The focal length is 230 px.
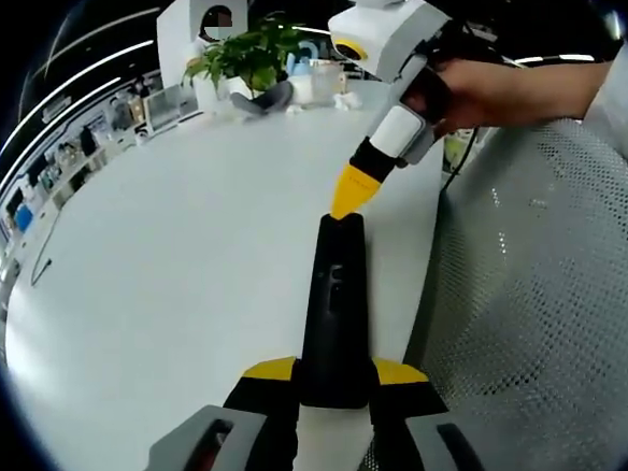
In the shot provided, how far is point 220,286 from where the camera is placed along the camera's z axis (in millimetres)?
168

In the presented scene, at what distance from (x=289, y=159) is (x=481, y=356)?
1.038ft

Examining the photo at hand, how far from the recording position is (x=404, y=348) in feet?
0.396

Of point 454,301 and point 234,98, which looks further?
point 234,98

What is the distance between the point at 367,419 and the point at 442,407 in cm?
5.8

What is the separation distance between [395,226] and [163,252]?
9.31 inches

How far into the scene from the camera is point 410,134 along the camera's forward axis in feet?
0.385

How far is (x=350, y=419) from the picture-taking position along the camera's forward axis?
0.094 m

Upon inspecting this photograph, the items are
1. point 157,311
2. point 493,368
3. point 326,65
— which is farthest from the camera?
point 326,65

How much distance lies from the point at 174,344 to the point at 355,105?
60.7 centimetres

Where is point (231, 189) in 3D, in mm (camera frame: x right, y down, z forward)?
(-105, -58, 272)

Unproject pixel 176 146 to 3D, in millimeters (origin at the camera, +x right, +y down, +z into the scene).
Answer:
(-359, -230, 479)

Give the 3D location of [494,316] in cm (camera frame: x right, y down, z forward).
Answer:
(10.8, 4.9, 10.0)

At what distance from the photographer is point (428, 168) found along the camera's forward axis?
0.921 feet

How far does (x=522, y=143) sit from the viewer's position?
0.112 metres

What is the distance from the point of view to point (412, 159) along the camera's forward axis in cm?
14.1

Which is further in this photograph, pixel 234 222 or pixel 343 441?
pixel 234 222

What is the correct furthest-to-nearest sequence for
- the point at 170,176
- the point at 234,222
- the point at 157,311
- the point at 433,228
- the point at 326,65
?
1. the point at 326,65
2. the point at 170,176
3. the point at 234,222
4. the point at 433,228
5. the point at 157,311

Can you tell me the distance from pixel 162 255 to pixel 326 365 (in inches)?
7.84

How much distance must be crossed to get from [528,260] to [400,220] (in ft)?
0.415

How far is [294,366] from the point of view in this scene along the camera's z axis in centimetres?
9.5

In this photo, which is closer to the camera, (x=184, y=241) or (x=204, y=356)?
(x=204, y=356)

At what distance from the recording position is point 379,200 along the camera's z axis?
23.0 cm
